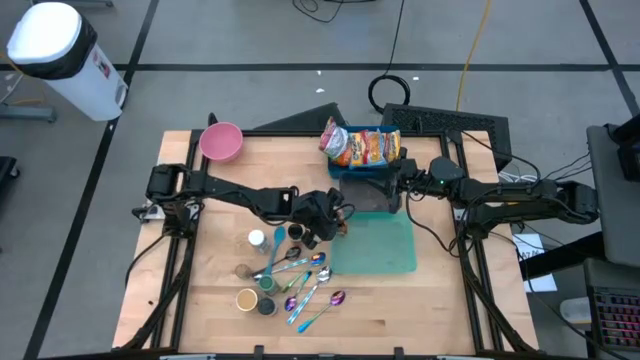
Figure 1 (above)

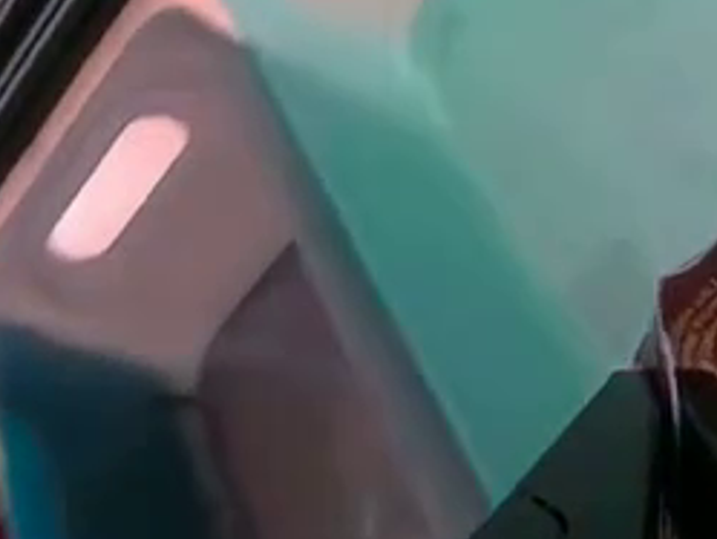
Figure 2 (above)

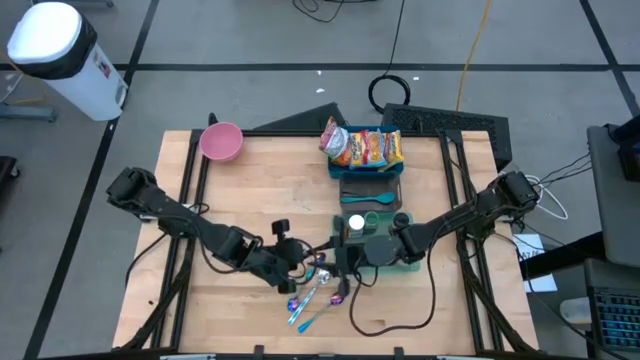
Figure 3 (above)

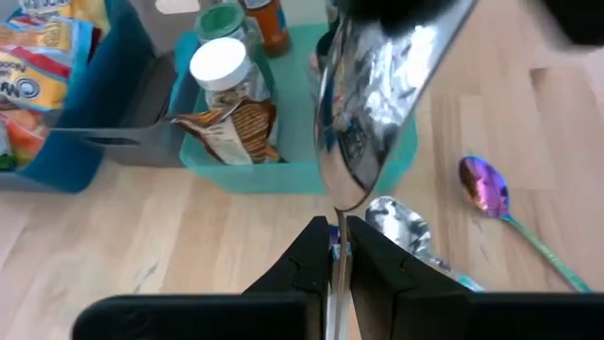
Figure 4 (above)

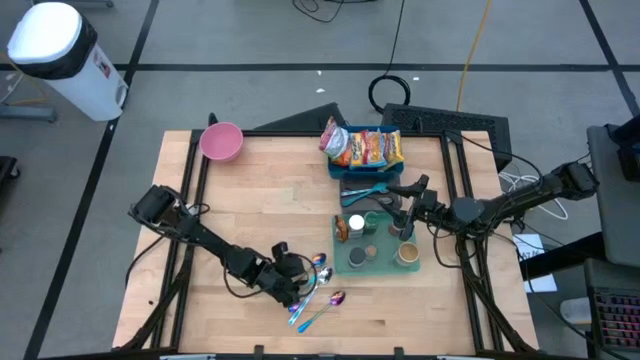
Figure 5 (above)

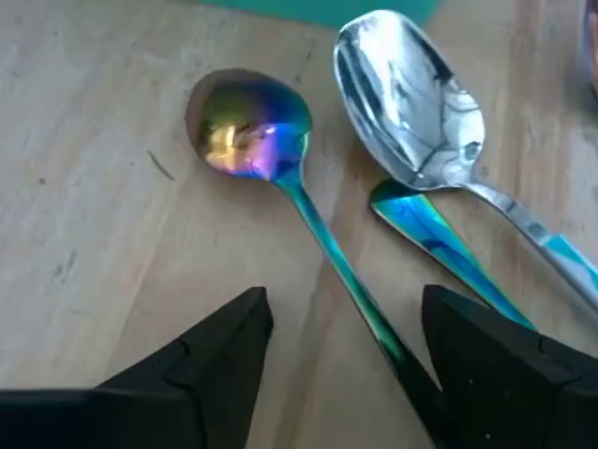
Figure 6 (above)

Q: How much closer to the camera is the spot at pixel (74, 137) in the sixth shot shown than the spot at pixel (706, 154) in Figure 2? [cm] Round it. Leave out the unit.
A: 10
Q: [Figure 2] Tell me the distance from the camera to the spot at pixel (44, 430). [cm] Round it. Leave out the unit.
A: 30
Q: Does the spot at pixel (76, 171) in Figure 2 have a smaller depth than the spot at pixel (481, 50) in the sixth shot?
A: No.
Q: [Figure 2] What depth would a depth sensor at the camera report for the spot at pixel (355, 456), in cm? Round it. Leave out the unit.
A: 28
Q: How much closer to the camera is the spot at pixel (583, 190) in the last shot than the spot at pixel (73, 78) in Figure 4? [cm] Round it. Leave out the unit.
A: 23
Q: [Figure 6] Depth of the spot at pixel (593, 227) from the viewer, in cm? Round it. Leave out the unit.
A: 11
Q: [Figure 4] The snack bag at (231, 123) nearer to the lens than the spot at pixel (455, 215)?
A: Yes.
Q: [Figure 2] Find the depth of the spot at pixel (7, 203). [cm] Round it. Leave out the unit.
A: 49
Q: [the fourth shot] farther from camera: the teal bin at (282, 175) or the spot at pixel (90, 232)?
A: spot at pixel (90, 232)
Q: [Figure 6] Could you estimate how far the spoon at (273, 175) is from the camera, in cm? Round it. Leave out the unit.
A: 10
